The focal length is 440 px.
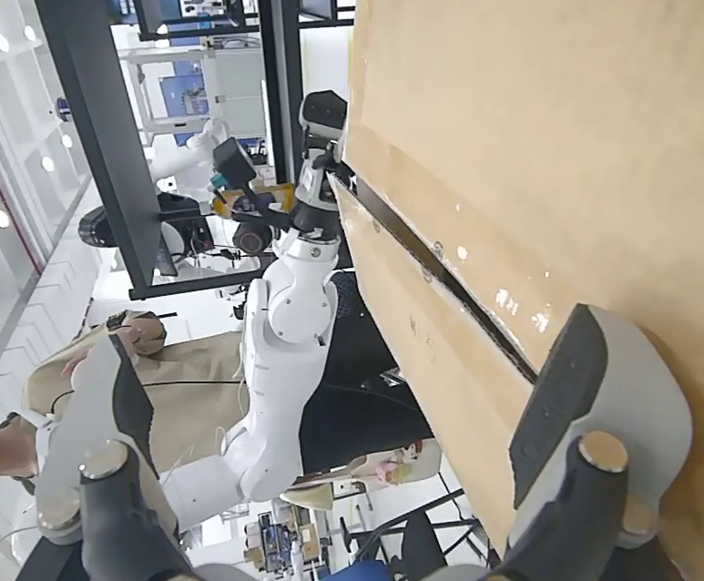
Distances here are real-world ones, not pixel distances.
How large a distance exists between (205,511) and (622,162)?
2.338 feet

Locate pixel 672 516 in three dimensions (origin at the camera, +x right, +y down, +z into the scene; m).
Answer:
(0.066, 0.047, 0.086)

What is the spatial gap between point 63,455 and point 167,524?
2.7 cm

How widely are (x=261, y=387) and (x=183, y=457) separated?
0.401 meters

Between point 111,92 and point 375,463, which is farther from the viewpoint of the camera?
point 375,463

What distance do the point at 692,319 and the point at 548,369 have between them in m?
0.029

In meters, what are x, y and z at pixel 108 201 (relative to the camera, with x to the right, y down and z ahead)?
(-0.400, -0.142, 0.728)

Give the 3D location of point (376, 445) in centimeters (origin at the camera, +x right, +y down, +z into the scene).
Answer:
(5.4, 34.2, 96.1)

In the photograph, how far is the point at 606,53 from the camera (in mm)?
90

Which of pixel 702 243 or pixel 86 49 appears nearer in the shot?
pixel 702 243

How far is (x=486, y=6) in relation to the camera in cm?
12.9

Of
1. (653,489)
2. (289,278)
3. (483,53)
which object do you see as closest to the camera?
(653,489)

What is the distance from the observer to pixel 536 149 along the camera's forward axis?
0.117 meters

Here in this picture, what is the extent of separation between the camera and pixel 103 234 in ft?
5.562

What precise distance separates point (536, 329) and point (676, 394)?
5.1cm

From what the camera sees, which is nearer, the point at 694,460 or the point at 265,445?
the point at 694,460

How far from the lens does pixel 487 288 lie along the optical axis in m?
0.148

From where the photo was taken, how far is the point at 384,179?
23.1 centimetres

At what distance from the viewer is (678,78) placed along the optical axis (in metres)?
0.076

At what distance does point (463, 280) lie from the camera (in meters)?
0.162

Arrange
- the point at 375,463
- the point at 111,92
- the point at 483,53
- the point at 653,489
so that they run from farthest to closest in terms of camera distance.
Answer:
the point at 375,463, the point at 111,92, the point at 483,53, the point at 653,489

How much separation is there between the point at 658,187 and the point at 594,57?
0.034 metres

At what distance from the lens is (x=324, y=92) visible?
0.500m
